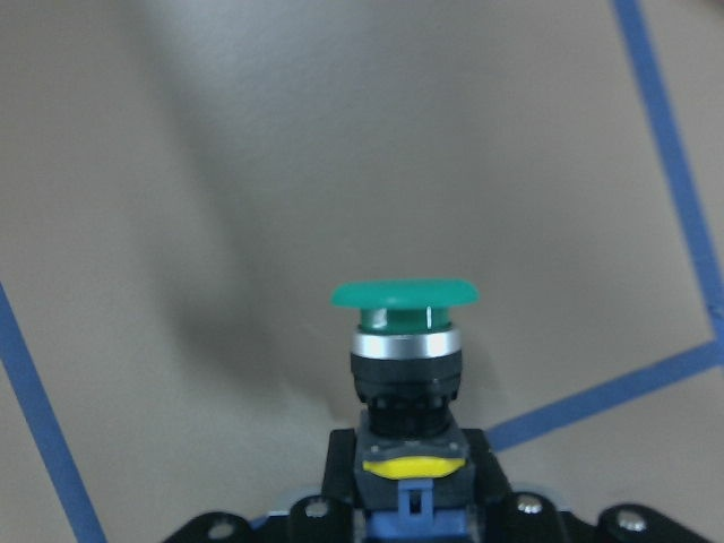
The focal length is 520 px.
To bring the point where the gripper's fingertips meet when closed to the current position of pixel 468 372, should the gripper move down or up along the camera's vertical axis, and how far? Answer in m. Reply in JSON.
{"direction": "up", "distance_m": 0.022}

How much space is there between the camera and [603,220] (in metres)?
0.188

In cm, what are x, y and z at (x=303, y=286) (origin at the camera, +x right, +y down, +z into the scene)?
(-2.2, 0.5, 18.5)

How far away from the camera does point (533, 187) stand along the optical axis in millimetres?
187

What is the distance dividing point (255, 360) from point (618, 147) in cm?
15.0

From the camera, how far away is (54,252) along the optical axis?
0.595 feet

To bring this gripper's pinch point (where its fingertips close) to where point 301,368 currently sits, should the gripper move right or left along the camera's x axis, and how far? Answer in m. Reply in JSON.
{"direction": "left", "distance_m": 0.035}

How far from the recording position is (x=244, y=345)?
18.5 cm

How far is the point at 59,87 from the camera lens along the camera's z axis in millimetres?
179

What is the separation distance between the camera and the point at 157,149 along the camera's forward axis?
7.13 inches

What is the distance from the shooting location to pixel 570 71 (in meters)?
0.186

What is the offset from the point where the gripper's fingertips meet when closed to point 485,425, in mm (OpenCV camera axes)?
(31, -2, 30)

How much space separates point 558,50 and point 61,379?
0.209 meters

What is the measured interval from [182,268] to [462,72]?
119 mm

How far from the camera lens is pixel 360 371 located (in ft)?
0.444

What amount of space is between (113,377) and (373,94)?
5.30 inches

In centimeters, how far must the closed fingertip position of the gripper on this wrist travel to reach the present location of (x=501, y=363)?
5.3

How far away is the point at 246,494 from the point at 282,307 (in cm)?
6.9

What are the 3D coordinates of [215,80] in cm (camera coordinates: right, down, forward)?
(-5.2, -6.6, 18.1)

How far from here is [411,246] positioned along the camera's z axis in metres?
0.186

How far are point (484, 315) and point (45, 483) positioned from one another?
6.56 inches

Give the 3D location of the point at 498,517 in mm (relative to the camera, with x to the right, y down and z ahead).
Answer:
(28, 52, 111)
